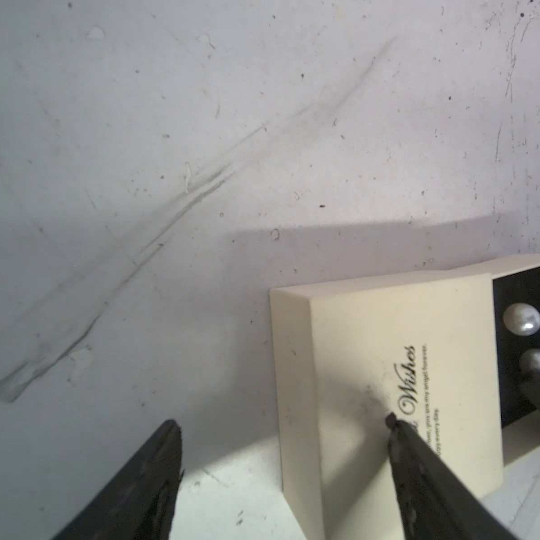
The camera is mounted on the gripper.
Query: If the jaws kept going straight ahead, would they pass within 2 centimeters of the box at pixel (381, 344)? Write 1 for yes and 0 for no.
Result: 0
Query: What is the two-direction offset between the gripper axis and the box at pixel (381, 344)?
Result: right 30 millimeters, then up 22 millimeters
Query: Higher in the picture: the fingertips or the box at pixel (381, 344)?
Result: the box at pixel (381, 344)
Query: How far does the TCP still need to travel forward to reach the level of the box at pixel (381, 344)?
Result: 16 millimeters
